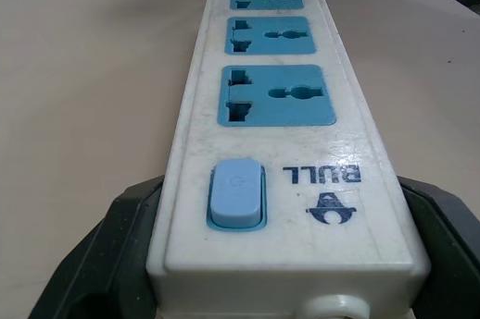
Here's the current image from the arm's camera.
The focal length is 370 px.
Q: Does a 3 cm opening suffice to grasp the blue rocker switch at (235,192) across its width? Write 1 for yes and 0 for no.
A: 1
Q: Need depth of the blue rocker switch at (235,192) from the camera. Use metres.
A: ~0.079 m.
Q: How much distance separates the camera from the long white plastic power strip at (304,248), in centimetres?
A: ~7.3 cm.
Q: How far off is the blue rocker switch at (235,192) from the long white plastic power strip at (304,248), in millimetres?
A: ~18 mm.
